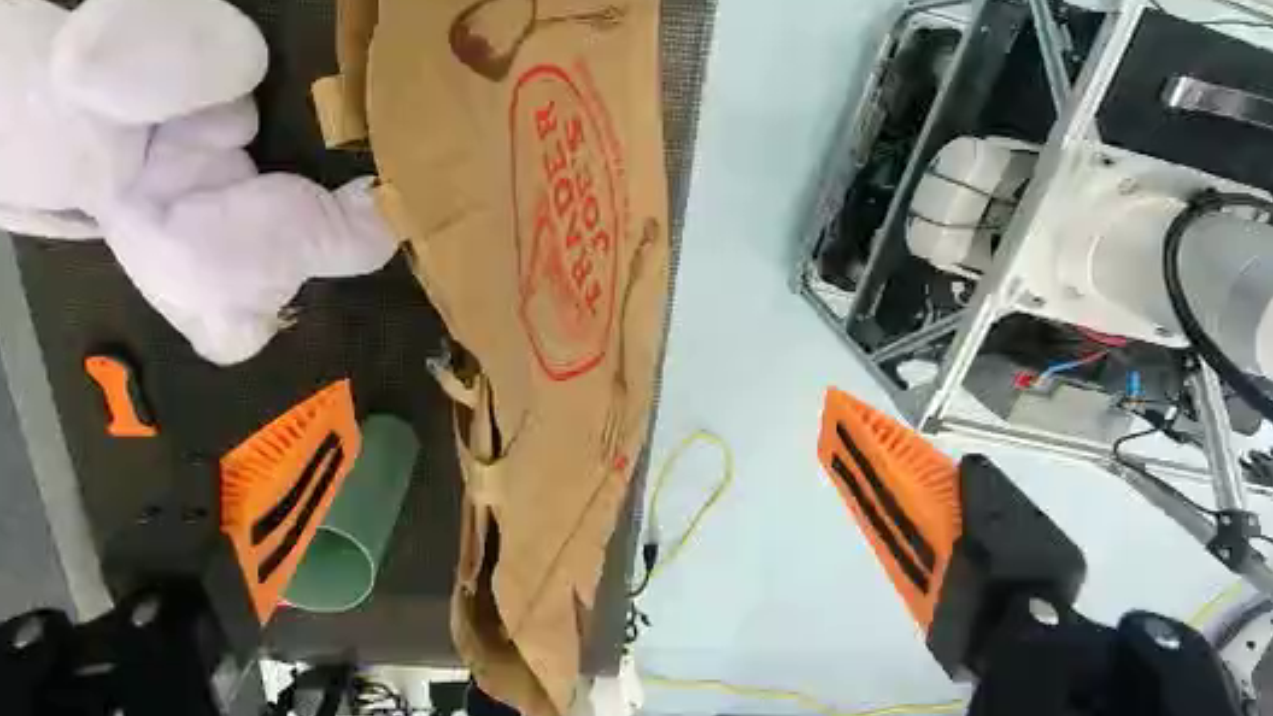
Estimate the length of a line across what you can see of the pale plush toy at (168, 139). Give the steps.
True size ≈ 18.1 cm
Endpoints: (107, 243), (243, 15)
Size in pixels = √((243 - 107)² + (243 - 15)²) = 265 px
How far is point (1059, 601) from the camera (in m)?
0.109
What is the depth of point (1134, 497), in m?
1.405
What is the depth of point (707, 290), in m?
1.228
